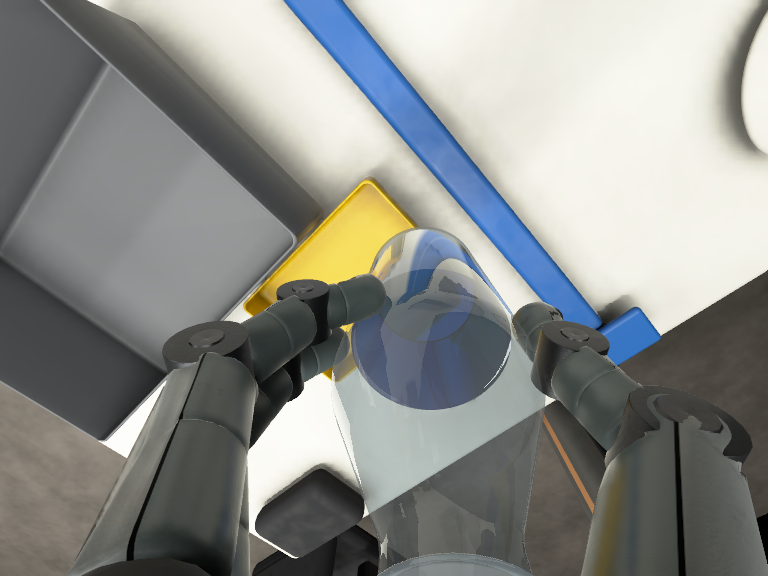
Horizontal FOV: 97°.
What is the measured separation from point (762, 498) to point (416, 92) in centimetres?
253.5

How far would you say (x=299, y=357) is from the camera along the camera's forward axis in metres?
0.113

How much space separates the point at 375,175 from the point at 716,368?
1717 mm

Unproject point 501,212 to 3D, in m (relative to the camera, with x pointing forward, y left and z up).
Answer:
(0.377, -0.131, 0.084)

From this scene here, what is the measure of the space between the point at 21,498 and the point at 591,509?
2.709 m

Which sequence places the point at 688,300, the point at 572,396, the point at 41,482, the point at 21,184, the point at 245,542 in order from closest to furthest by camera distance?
the point at 245,542
the point at 572,396
the point at 21,184
the point at 688,300
the point at 41,482

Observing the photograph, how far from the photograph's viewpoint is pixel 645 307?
1.473 feet

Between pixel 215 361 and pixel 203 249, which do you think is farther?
pixel 203 249

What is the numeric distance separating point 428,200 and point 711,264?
0.365 meters

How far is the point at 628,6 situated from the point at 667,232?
0.245 m

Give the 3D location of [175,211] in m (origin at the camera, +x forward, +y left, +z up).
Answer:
(0.415, 0.256, 0.094)

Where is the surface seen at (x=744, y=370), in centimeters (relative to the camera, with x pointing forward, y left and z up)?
(135.8, -144.8, -33.1)

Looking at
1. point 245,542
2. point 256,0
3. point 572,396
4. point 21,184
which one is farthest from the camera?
point 21,184

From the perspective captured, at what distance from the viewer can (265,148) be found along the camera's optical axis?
0.386 m

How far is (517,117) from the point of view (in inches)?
14.41

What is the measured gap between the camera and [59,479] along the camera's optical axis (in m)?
1.745

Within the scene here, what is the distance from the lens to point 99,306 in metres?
0.471

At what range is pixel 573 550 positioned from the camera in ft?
6.042

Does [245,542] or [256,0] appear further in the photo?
[256,0]

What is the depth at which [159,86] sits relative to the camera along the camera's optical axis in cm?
28.1

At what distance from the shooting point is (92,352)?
0.453m

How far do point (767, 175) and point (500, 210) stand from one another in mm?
305
